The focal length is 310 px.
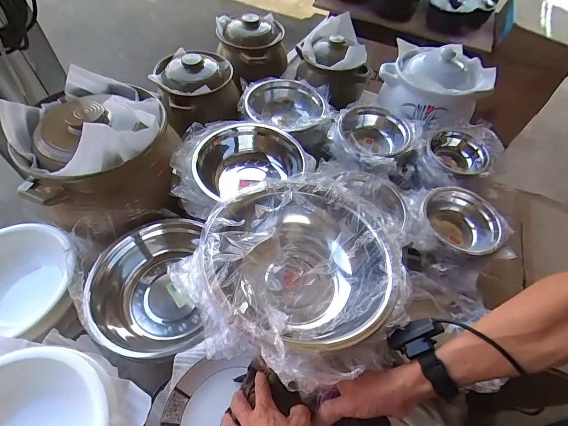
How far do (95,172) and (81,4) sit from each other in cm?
173.7

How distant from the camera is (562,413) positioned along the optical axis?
74.4 cm

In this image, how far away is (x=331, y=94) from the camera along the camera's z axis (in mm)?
938

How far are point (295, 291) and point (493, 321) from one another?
0.883 feet

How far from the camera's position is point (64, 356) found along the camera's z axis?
44.3cm

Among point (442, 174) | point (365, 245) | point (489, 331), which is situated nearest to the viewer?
point (489, 331)

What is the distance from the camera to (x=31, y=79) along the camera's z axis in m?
0.77

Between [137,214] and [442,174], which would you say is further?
[442,174]

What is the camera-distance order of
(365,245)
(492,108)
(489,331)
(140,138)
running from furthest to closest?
(492,108)
(140,138)
(365,245)
(489,331)

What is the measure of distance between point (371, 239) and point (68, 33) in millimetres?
2206

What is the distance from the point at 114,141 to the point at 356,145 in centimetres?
52.2

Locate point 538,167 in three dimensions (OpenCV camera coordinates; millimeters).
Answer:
(1463, -264, 1767)

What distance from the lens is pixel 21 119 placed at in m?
0.60

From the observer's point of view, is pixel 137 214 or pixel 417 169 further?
pixel 417 169

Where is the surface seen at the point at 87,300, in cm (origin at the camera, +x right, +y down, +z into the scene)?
(-33.1, 14.7, 51.6)

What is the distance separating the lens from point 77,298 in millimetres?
517

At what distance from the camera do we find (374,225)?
50.4 centimetres

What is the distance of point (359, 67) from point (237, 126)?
42.2cm

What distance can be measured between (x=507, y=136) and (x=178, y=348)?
76.01 inches

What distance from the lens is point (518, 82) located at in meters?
1.36

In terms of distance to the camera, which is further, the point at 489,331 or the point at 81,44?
the point at 81,44

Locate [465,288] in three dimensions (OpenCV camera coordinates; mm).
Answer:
(371, 155, 626)

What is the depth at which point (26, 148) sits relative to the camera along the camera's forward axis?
595 mm
